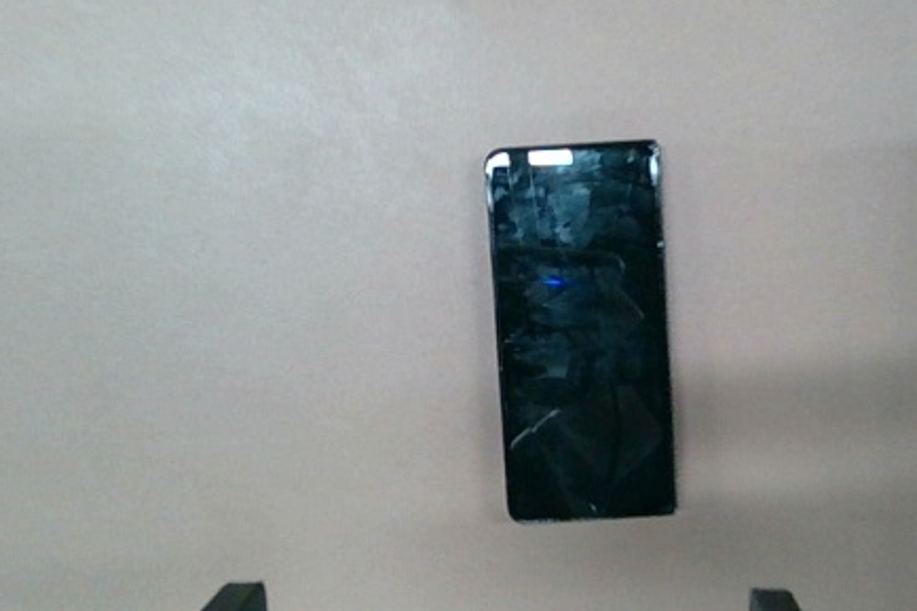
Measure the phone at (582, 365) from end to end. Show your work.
Physical size ≈ 15.6 cm
Edge pixels: (571, 146), (591, 517)
Size in pixels = √((591 − 571)² + (517 − 146)²) = 372 px
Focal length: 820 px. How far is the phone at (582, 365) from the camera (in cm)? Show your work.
Distance from the camera = focal length × physical size / size in pixels = 820 × 15.6 / 372 = 34.4 cm
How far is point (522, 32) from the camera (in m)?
0.34
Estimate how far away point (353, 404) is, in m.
0.35
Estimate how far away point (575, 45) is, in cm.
33.9
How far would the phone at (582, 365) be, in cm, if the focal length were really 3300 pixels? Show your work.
Distance from the camera = focal length × physical size / size in pixels = 3300 × 15.6 / 372 = 138.4 cm
